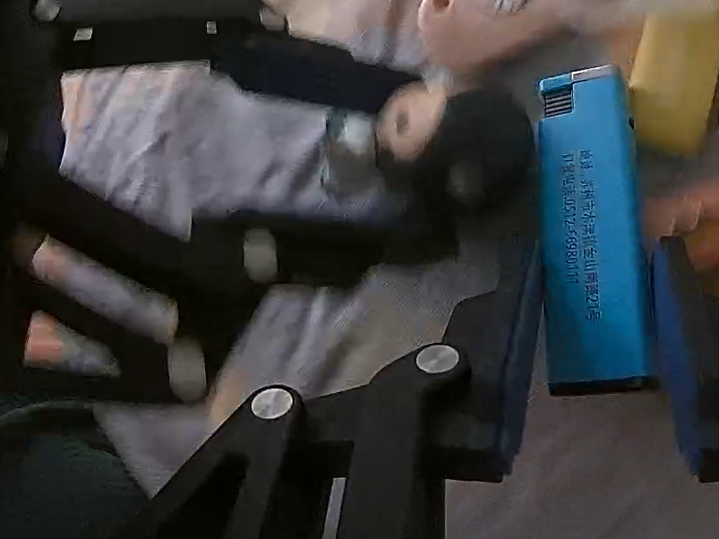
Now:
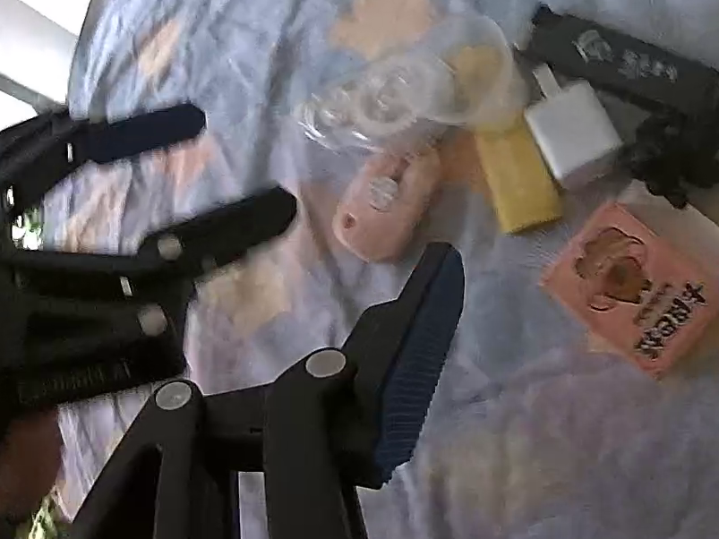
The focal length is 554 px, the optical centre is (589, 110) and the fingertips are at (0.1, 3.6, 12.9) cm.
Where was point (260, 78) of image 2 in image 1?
out of view
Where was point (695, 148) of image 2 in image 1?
out of view
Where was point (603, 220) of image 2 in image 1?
out of view
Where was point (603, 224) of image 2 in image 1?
out of view
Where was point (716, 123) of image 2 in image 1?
out of view
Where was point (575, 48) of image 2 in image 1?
out of view
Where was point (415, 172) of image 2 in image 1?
out of view
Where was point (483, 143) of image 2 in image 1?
[660, 9]
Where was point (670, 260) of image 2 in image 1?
out of view
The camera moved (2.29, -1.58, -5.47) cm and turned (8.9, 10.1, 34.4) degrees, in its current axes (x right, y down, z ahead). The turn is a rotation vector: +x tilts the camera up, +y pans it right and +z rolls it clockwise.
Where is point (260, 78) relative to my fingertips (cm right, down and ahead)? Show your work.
In image 1: out of view, so can't triangulate
Depth ≈ 24.7 cm
Right of the camera ≈ -16.9 cm
Down from the camera ≈ -1.7 cm
Offset = (right, down, depth) - fingertips = (-16.9, -1.7, 24.7) - (0.1, 3.6, 12.9) = (-17.0, -5.3, 11.8) cm
Between the fingers? no
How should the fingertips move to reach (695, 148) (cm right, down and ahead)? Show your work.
In image 1: out of view, so can't triangulate
Depth ≈ 19.5 cm
Right of the camera = (x - centre x) × depth / focal length = (695 - 589) × 19.5 / 554 = 3.7 cm
Down from the camera = (y - centre y) × depth / focal length = (148 - 110) × 19.5 / 554 = 1.3 cm
Offset = (right, down, depth) - fingertips = (3.7, 1.3, 19.5) - (0.1, 3.6, 12.9) = (3.6, -2.3, 6.6) cm
Between the fingers? no
